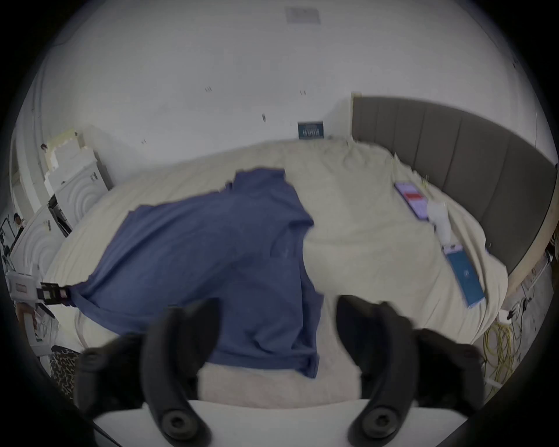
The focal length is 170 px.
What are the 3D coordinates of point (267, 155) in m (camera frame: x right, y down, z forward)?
(-0.059, -0.328, 0.747)

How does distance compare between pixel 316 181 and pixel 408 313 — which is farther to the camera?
pixel 316 181

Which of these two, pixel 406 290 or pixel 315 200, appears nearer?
pixel 406 290

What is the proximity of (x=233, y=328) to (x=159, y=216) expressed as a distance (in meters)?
0.431

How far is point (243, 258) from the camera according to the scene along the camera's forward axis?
0.294m

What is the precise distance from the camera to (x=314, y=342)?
0.571ft

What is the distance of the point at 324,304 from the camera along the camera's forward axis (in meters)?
0.218

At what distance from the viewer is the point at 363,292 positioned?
0.719ft

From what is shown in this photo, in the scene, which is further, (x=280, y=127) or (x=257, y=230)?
(x=280, y=127)

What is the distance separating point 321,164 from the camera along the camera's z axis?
57.8cm

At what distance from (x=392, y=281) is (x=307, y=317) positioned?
0.499 ft

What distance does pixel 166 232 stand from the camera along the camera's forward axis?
377mm

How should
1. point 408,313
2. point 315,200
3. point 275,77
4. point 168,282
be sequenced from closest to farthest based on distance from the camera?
point 408,313 < point 168,282 < point 315,200 < point 275,77

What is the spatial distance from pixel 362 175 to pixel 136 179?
1.446 metres

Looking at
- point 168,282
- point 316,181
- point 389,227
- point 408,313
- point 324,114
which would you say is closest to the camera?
point 408,313

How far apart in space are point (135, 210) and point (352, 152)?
0.923 meters

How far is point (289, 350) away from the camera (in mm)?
163

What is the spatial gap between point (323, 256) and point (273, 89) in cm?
107.0

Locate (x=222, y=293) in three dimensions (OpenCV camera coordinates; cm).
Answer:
(-9.2, 11.2, 24.1)

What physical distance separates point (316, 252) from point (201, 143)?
1145 millimetres

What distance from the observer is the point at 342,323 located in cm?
8.7

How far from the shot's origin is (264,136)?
102.8 centimetres

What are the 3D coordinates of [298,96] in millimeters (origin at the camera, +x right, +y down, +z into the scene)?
(120, -825, 863)
